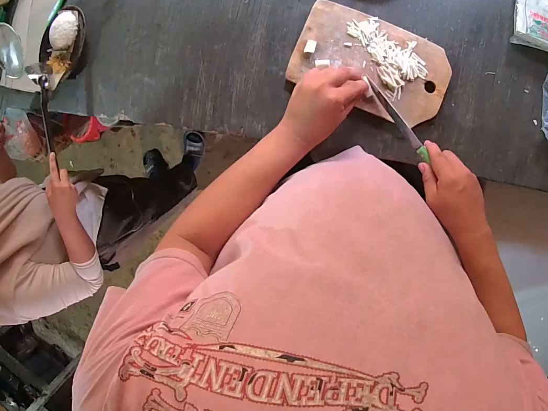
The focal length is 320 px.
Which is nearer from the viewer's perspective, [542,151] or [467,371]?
[467,371]

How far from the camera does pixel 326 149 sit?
0.555 meters

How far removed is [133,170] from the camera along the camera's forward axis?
5.630 ft

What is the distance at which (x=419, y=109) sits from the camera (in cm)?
49.0

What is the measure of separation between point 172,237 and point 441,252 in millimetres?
354

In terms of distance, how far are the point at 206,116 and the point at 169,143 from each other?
1.201m

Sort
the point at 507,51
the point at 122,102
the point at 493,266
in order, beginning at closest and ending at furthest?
the point at 493,266 < the point at 507,51 < the point at 122,102

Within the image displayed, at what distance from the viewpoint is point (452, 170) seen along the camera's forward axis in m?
0.406

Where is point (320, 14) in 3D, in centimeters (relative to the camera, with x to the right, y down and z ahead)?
(6.8, -32.4, 47.3)

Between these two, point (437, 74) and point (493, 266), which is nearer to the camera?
point (493, 266)

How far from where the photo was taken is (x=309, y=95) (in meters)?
0.449

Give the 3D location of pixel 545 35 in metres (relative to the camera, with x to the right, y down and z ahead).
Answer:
(0.494, -0.318, 0.370)

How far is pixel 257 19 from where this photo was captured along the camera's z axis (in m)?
0.514

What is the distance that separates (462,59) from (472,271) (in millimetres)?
379

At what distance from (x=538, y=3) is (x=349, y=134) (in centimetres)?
47.8

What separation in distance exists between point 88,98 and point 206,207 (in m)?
0.462

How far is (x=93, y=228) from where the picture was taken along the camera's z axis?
0.821 meters

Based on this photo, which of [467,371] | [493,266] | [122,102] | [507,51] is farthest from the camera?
[122,102]

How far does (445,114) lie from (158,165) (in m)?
1.520

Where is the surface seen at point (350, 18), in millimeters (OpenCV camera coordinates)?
(121, -319, 470)

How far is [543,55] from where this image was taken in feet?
1.360

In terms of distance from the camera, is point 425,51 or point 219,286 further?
point 425,51

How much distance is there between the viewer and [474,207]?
395 mm
